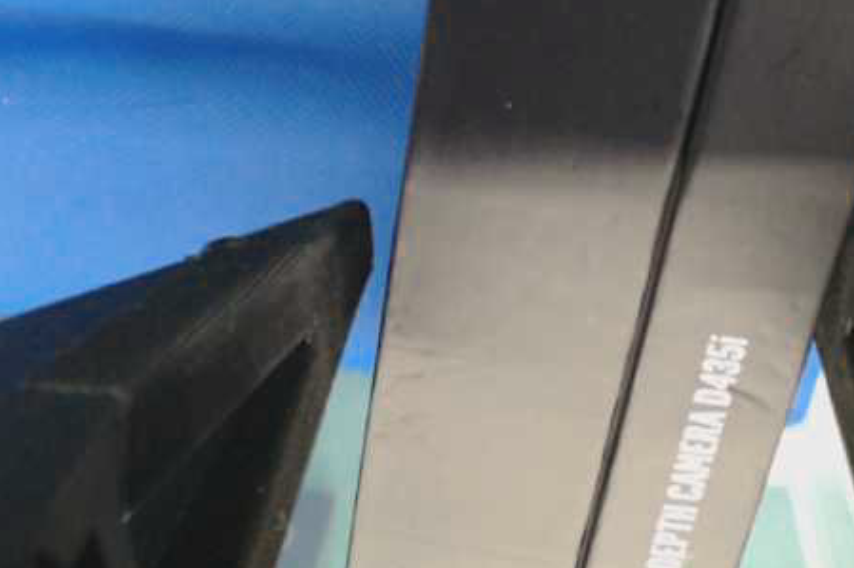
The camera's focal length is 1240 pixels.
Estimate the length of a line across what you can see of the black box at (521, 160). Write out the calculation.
Actual size ≈ 2.9 cm
Endpoints: (411, 144), (671, 183)
Apparent size = sqrt((671 - 411)^2 + (183 - 144)^2) = 263 px
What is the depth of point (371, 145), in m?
0.24
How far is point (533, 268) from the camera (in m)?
0.14
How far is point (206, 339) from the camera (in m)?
0.11
